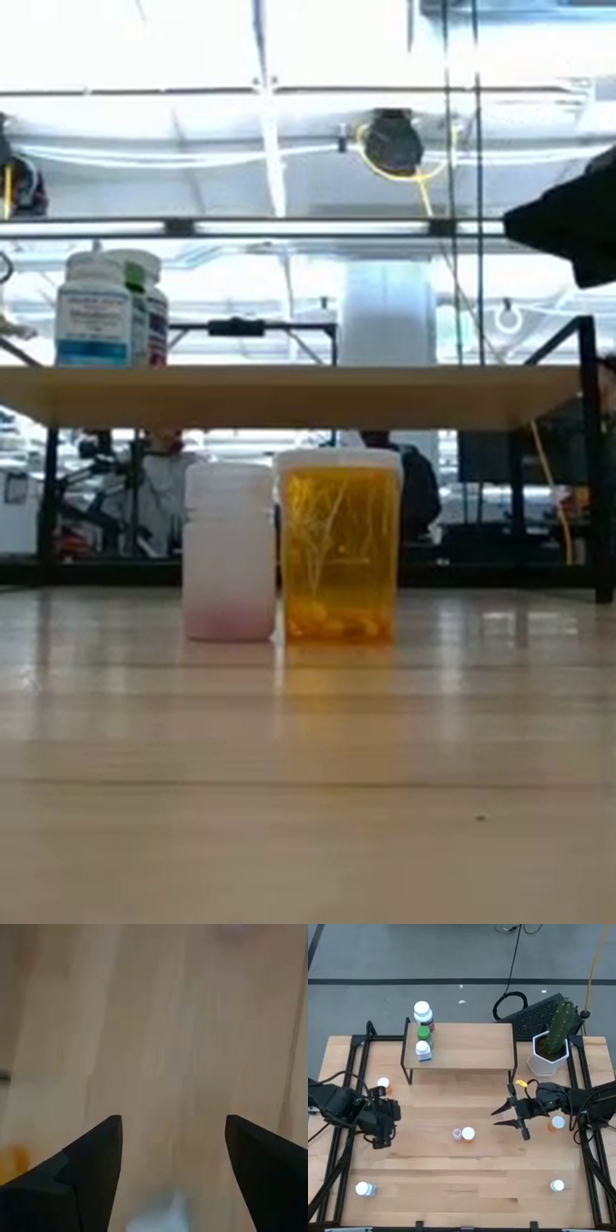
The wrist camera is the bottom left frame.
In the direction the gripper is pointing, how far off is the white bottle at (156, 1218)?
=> 106 mm from the fingertips.
